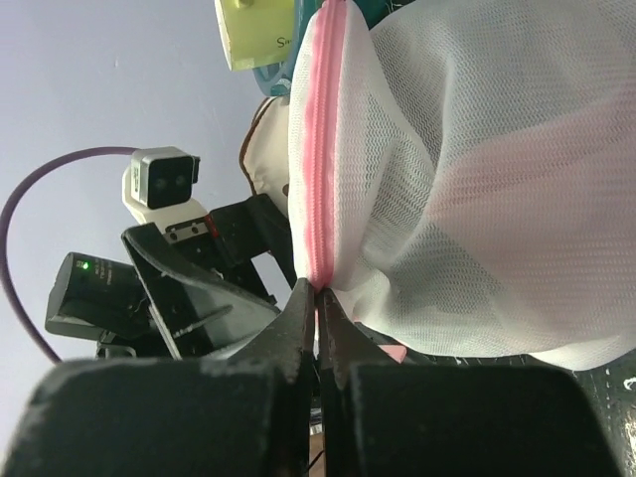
What's the camera's distance to the laundry bag near (x=447, y=199)?
13.1 centimetres
Pick the farther one: the surface at (x=24, y=72) or the surface at (x=255, y=22).
the surface at (x=24, y=72)
i need the depth for the surface at (x=338, y=345)
8.5 centimetres
Is the surface at (x=481, y=176) in front of the surface at (x=230, y=110), as seen from the camera? Yes or no?
yes
From the camera's point of view, which is nearer: the surface at (x=234, y=125) or the surface at (x=354, y=154)?
the surface at (x=354, y=154)
